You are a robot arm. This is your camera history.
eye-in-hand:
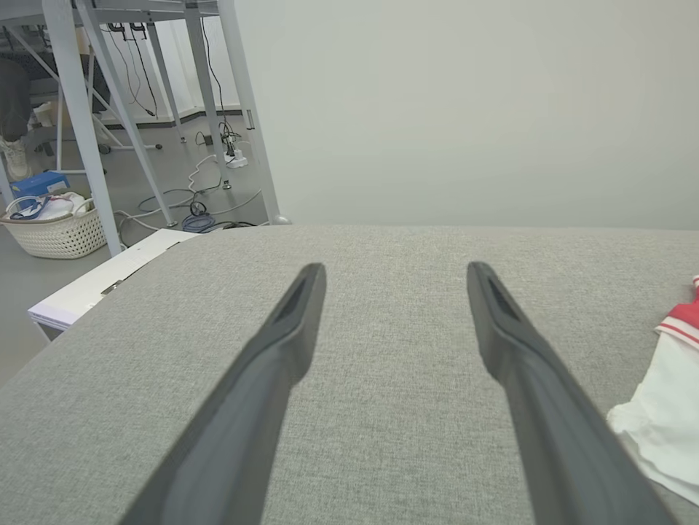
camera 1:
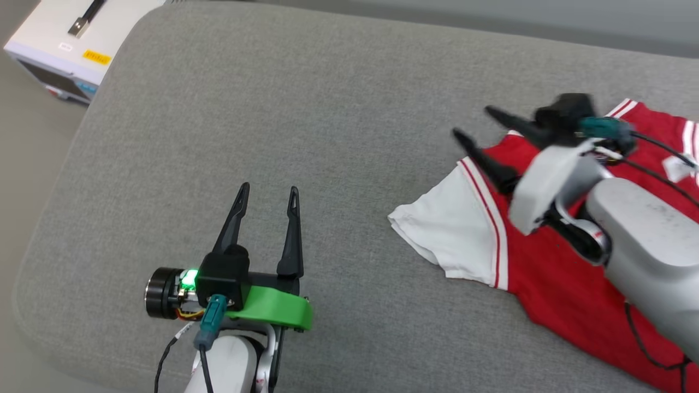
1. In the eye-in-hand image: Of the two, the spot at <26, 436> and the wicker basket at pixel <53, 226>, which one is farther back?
The wicker basket at pixel <53, 226>
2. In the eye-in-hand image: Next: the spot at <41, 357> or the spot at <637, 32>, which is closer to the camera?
The spot at <41, 357>
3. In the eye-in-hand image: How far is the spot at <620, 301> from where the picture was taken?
27 centimeters
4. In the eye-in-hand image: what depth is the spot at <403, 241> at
39 centimeters
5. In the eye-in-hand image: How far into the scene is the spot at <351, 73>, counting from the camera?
56 centimeters
